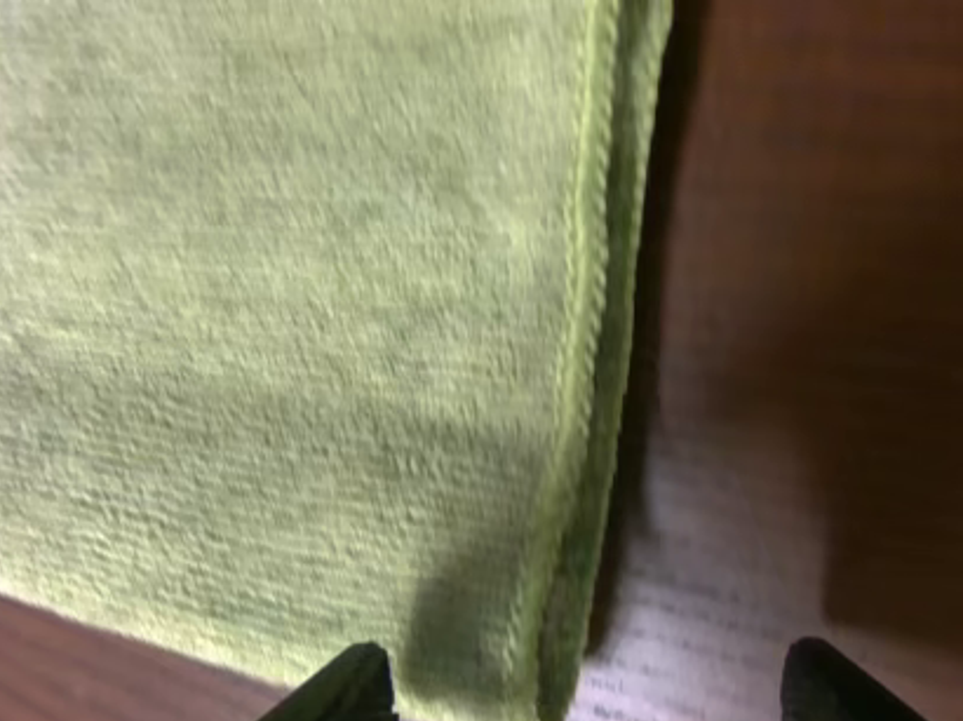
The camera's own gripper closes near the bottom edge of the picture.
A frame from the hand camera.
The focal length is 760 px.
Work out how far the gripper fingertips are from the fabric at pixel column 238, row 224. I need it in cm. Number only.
8.8

